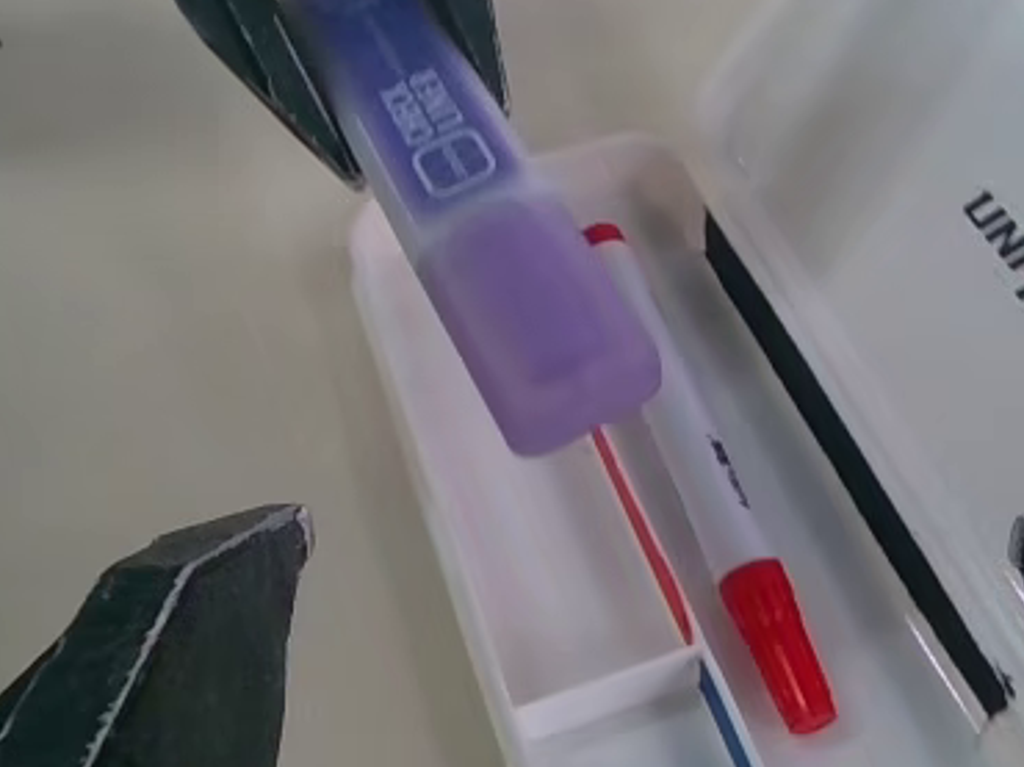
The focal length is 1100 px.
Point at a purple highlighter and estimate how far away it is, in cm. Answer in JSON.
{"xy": [560, 355], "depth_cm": 15.2}
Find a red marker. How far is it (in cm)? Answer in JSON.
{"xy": [751, 577], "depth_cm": 20.6}
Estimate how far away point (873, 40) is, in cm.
24.0
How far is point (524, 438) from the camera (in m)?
0.153
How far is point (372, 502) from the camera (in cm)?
23.1
